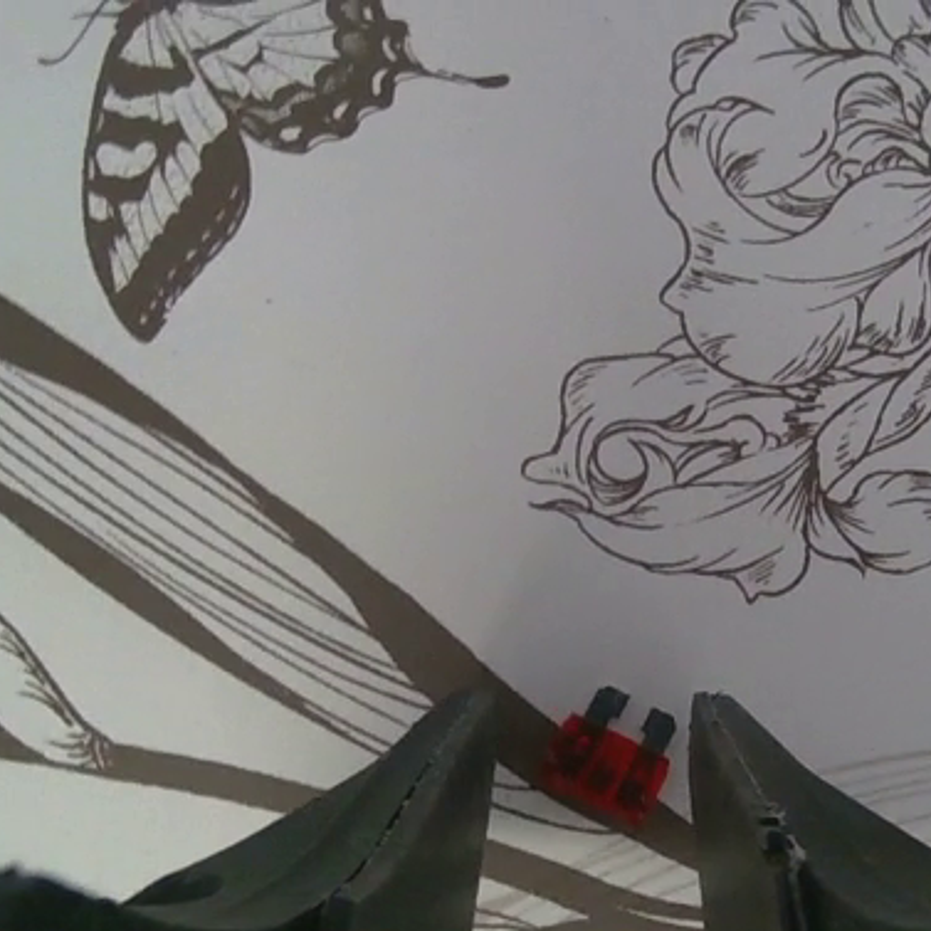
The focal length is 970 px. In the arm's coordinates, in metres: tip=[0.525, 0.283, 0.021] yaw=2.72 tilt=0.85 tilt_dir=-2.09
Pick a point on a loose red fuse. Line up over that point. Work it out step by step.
Loose red fuse: pixel (611, 754)
Spot straight below the gripper: (566, 710)
Error right in the image ≈ 0.007 m
Error up in the image ≈ -0.007 m
Image right, in the arm's axes = (cos(yaw), sin(yaw)) = (cos(2.72), sin(2.72)) = (-0.912, 0.409)
Image up, in the arm's axes = (-sin(yaw), cos(yaw)) = (-0.409, -0.912)
Move = error right × image right + error up × image up = 0.007 × (-0.912, 0.409) + (-0.007) × (-0.409, -0.912) = (-0.004, 0.009) m
Goal = tip + move = (0.525, 0.283) + (-0.004, 0.009) = (0.521, 0.292) m
Distance to move = √((-0.004)² + 0.009²) = 0.010 m
Lined up before moving (within 0.02 m)? 0.010 < 0.02, so yes
